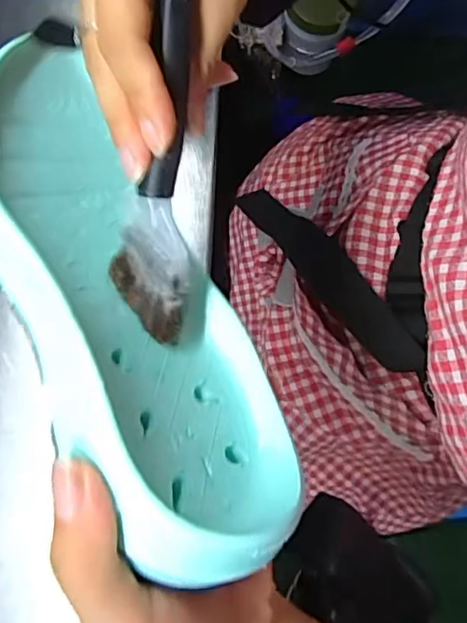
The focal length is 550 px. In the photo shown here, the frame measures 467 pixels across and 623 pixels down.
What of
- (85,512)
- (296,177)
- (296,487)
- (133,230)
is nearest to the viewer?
(85,512)

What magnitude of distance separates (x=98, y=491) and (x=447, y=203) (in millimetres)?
229

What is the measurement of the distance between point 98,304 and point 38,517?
36.6 cm

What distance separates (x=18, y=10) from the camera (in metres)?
0.504

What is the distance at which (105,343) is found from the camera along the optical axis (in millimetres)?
199

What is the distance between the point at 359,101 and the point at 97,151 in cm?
41.0

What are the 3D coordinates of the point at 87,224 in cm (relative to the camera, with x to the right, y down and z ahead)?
(-6.0, -3.9, 22.4)

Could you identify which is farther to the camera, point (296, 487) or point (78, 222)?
point (78, 222)

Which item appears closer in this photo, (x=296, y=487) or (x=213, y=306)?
(x=296, y=487)

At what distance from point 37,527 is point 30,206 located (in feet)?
1.242

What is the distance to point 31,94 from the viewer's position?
229 mm

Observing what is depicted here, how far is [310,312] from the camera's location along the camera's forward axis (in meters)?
0.386

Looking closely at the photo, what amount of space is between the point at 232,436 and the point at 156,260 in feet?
0.224

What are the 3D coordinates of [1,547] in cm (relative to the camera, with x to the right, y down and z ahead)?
(-19.0, 17.8, 51.2)

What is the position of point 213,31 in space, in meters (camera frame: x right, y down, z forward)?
(-0.008, -0.112, 0.198)

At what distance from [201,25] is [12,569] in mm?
473

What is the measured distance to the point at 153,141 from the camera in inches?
7.41

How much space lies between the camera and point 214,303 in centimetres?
22.3

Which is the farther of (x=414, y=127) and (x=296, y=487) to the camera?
(x=414, y=127)

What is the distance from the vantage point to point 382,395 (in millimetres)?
390

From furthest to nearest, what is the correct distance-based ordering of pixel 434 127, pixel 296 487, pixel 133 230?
pixel 434 127 > pixel 133 230 > pixel 296 487

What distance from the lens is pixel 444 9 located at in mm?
1103

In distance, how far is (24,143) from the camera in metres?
0.220
